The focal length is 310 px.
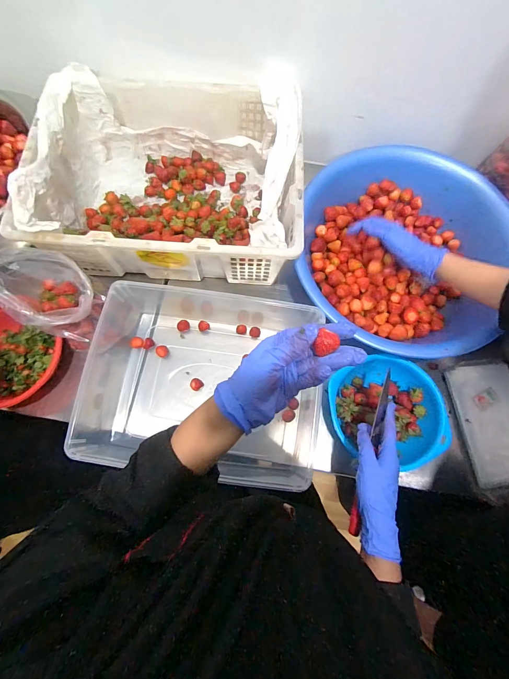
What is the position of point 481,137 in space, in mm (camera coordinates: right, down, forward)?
(443, -394, 610)

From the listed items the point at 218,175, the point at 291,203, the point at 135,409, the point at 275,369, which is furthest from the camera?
the point at 218,175

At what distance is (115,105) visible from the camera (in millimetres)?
609

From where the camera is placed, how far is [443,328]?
570mm

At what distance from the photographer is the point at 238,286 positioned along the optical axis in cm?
65.9

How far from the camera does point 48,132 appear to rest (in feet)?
1.725

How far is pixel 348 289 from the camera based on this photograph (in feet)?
1.838

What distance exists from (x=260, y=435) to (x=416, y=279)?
418 millimetres

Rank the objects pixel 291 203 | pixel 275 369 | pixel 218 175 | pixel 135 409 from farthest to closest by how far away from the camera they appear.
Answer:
1. pixel 218 175
2. pixel 135 409
3. pixel 291 203
4. pixel 275 369

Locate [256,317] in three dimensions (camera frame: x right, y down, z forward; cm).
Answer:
(0.5, -4.4, 61.9)

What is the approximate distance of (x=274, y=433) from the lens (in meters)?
0.572

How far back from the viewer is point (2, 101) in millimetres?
620

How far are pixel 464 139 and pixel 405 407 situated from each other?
0.552 metres

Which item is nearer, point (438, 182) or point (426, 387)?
point (426, 387)

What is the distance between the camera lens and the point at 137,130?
2.100ft

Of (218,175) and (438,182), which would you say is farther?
(218,175)

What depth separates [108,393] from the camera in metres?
0.569

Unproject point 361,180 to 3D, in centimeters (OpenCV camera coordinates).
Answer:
(21.6, -32.1, 63.2)

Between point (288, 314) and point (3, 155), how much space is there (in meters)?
0.653

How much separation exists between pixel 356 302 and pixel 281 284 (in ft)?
0.555

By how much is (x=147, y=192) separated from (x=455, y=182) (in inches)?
24.57

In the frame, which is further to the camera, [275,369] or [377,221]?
[377,221]

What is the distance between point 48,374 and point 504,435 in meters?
0.809
